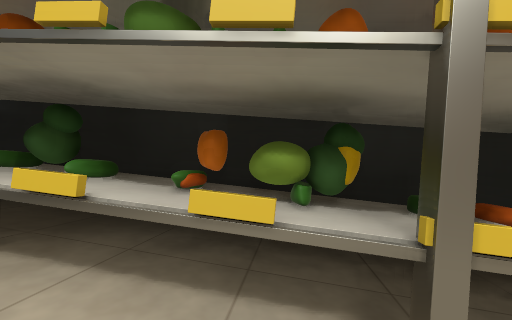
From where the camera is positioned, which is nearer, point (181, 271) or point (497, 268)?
point (497, 268)

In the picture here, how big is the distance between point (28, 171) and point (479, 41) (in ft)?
3.882

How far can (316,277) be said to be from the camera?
1.038m

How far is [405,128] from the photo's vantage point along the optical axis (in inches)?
57.37

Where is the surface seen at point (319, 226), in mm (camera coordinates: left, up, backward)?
(-160, -168, -585)

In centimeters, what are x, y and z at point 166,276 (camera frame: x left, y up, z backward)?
(35.3, -45.9, -91.3)

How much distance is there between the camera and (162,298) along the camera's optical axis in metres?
0.766

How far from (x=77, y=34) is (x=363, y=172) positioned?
1523mm

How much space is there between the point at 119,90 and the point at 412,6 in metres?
1.455

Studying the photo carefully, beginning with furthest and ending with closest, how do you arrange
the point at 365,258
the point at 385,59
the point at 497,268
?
1. the point at 365,258
2. the point at 385,59
3. the point at 497,268

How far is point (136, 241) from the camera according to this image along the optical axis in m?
1.253

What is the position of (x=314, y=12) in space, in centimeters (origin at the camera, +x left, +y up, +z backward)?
(-27.7, 69.8, -109.5)

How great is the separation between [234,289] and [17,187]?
75.8 cm

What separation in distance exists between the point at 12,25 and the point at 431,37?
1.732 metres

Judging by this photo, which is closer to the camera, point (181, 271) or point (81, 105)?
point (181, 271)

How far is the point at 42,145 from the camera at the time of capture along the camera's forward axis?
106.9cm

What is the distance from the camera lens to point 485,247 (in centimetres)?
48.5

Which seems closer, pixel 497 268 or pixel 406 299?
pixel 497 268

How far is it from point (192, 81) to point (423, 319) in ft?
3.448

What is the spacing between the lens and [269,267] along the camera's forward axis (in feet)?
3.588

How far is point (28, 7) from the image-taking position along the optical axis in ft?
4.223

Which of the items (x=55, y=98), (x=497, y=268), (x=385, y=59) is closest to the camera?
(x=497, y=268)

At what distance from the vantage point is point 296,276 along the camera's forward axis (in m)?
1.028
